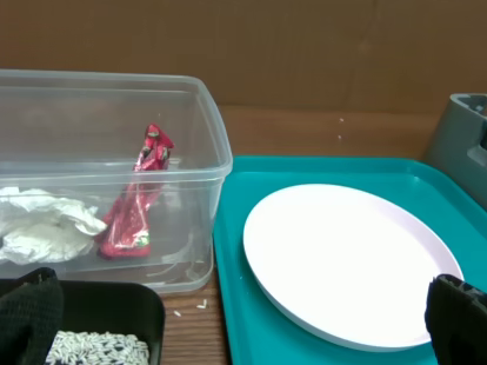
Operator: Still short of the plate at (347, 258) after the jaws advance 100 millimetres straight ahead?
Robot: Yes
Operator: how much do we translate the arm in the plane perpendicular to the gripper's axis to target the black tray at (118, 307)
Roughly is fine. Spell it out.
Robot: Left eighty-two millimetres and down one hundred twenty-six millimetres
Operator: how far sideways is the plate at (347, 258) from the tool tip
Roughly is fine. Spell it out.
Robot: Right ninety millimetres
